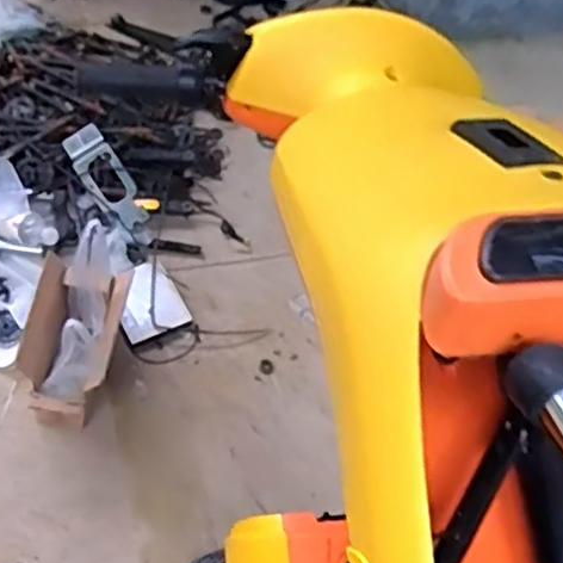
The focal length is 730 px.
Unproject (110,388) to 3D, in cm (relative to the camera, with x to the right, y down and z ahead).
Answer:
(-36.5, 22.7, 151.0)

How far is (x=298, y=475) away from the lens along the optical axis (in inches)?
56.58

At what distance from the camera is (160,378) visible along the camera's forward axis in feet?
5.133

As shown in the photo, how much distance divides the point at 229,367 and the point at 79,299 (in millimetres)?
376

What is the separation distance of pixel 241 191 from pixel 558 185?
1.423 m

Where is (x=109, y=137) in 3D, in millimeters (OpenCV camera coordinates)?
(-432, -359, 1824)

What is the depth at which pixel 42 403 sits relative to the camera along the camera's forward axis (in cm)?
127.8

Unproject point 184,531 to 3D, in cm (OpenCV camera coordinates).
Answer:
(-18.5, 48.2, 135.3)

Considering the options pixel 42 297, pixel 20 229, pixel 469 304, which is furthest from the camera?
pixel 20 229

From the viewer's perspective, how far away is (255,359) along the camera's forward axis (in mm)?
1624

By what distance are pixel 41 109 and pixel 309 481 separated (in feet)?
3.726

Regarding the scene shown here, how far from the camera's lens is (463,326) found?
1.395 feet

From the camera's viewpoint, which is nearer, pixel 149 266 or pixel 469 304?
pixel 469 304

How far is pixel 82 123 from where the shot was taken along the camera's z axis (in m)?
1.744

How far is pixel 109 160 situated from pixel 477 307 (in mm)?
1444

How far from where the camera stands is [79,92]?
5.980 feet

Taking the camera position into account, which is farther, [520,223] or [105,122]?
[105,122]

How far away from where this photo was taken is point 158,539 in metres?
1.337

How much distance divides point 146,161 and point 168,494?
0.855 metres

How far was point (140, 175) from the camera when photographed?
71.31 inches

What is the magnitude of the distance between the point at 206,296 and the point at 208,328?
0.089 m

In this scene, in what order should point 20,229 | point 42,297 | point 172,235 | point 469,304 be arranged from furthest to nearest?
point 172,235 > point 20,229 > point 42,297 > point 469,304
